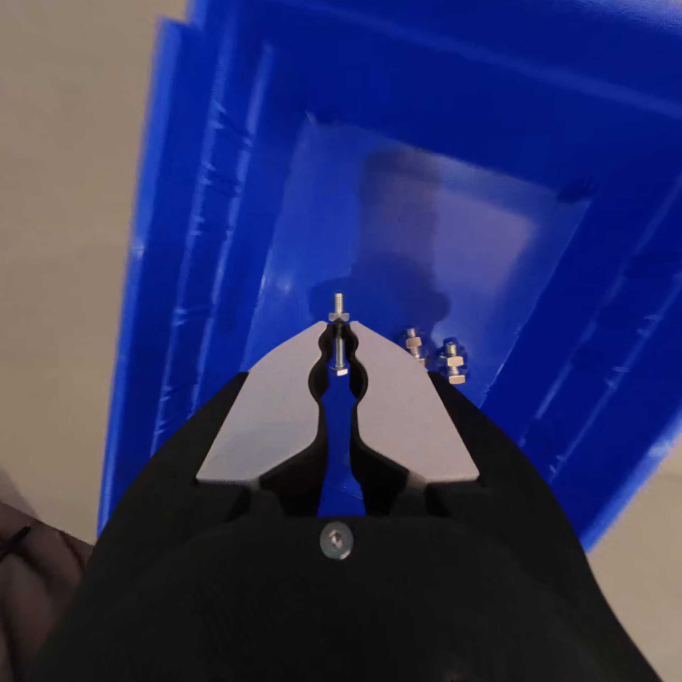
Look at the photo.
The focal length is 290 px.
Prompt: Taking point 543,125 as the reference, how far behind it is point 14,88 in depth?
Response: approx. 8.6 centimetres

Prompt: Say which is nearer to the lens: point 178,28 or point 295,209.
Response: point 178,28

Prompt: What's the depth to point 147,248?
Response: approx. 11.7 centimetres

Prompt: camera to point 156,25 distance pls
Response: approx. 18.7 centimetres

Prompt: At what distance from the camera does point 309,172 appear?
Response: approx. 19.1 centimetres

